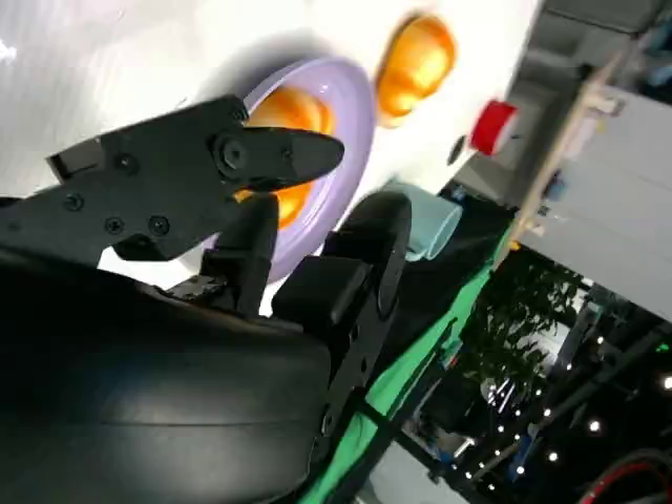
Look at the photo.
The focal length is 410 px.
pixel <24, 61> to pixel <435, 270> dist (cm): 100
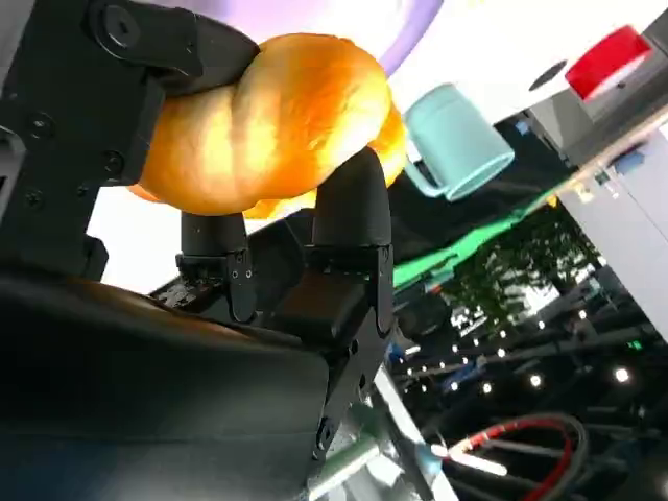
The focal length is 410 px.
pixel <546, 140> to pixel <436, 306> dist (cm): 272
